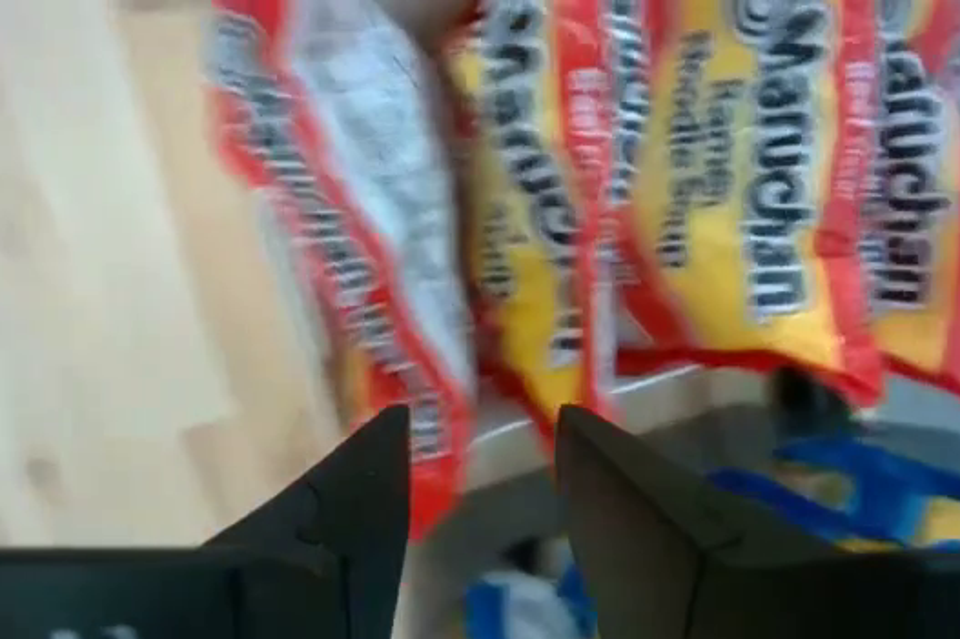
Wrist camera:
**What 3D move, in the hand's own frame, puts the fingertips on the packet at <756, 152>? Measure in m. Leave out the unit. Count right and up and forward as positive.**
+0.07, +0.05, +0.05

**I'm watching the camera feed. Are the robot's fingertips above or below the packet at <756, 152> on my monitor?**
below

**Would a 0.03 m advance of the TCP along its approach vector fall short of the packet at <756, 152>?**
yes

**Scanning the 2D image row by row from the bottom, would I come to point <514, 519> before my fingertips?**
yes

